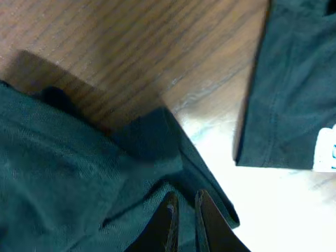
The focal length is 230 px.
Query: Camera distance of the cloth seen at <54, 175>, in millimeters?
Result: ~136 millimeters
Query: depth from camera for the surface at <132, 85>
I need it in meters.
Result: ~0.130 meters
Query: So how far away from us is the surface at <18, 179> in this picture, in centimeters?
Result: ~13.8 centimeters
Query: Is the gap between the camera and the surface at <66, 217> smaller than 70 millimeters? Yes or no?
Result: no
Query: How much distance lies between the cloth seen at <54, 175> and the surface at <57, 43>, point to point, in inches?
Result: ~2.9 inches
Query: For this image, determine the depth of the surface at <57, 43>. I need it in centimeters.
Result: ~12.4 centimeters
